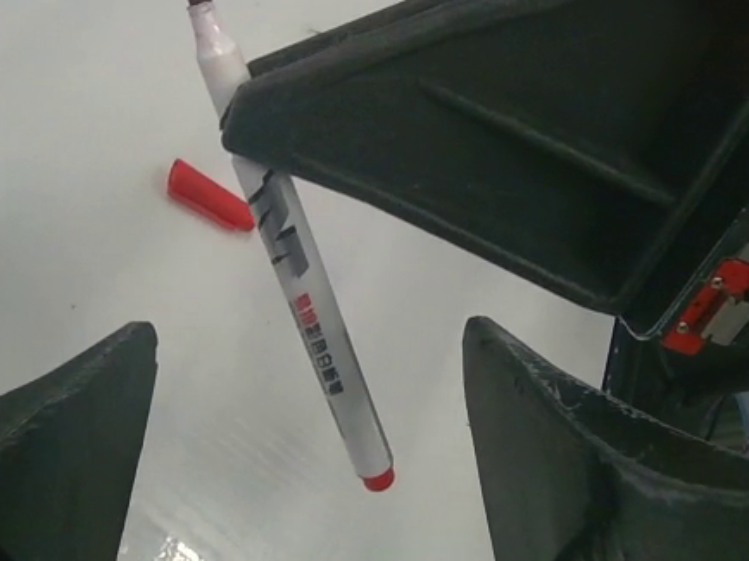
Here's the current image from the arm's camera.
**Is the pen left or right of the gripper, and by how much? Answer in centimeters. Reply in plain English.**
Estimate: 0.6 cm left.

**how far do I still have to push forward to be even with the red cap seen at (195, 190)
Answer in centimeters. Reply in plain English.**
Roughly 11.0 cm.

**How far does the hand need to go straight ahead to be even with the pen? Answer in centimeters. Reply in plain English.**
Roughly 0.9 cm.

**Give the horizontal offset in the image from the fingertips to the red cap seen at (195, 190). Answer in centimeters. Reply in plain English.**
Roughly 5.1 cm left.

